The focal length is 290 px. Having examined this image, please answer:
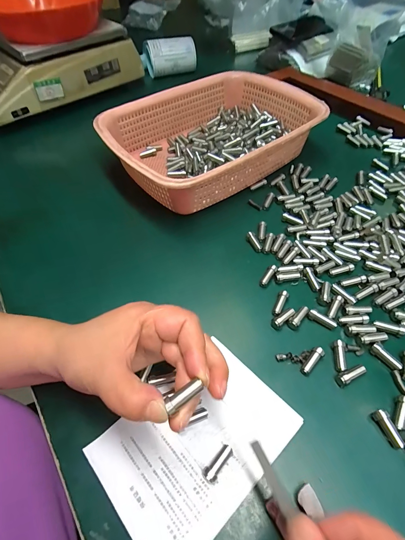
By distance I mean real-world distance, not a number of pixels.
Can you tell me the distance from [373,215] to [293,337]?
0.21m

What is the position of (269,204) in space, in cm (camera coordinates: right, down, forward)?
(9.1, -8.9, 39.6)

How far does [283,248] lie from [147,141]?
296 millimetres

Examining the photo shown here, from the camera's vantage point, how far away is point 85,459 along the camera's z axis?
0.714 ft

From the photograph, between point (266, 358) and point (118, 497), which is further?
point (266, 358)

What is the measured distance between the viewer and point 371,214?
14.59 inches

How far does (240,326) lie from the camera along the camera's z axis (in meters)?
0.30

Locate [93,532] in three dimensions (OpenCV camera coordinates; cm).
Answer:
(-7.4, 17.8, 19.6)

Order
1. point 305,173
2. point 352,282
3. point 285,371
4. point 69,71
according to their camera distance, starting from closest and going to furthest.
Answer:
1. point 285,371
2. point 352,282
3. point 305,173
4. point 69,71

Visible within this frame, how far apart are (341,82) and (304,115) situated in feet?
0.95

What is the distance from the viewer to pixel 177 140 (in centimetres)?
47.6

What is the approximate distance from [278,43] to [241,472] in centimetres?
83.9

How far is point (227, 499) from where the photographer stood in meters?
0.20

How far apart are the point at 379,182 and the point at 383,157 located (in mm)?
84

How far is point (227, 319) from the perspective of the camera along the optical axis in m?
0.31

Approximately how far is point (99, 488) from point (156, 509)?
0.144 feet

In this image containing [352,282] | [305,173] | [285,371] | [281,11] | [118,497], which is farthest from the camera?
[281,11]

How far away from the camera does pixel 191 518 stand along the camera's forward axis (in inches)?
7.74

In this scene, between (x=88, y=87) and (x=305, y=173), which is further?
(x=88, y=87)

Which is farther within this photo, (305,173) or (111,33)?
(111,33)

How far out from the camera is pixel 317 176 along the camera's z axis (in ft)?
1.39

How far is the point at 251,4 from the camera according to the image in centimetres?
69.9

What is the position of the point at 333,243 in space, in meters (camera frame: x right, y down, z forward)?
(0.154, -0.031, 0.341)
